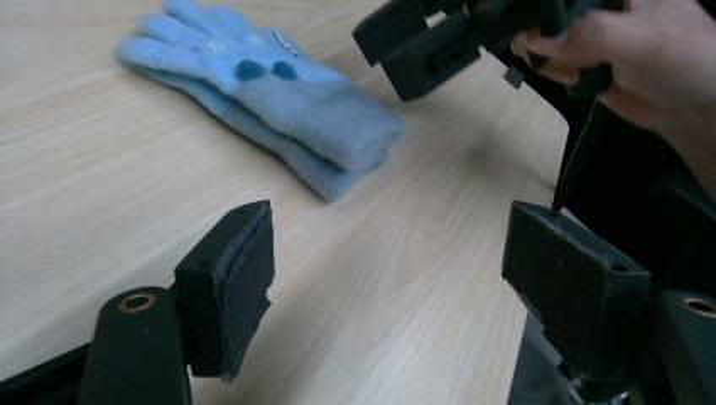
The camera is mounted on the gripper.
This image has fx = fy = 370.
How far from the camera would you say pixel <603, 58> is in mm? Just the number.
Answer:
176
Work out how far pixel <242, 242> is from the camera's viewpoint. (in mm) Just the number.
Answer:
77
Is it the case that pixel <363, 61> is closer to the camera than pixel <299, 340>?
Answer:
No
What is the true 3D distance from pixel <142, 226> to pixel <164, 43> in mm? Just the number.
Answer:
101
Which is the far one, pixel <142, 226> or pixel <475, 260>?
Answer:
pixel <475, 260>
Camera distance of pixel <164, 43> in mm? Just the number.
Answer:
177
